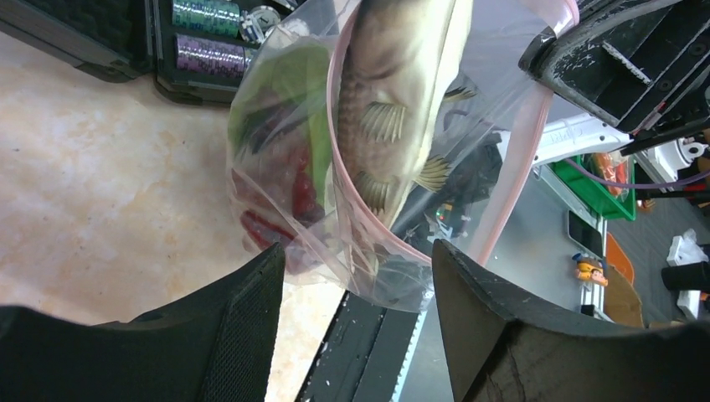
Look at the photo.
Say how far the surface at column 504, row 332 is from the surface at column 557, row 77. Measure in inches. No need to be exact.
It's about 5 inches.
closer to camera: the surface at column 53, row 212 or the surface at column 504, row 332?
Closer: the surface at column 504, row 332
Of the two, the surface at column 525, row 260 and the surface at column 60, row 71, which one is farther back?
That's the surface at column 525, row 260.
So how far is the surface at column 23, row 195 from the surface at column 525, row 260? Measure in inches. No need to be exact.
Roughly 29 inches.
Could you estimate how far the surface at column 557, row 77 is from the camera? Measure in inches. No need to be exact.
The depth is 6 inches.
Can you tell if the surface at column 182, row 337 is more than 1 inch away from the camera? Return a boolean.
true
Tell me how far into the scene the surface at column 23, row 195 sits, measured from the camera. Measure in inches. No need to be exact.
Looks like 12 inches.
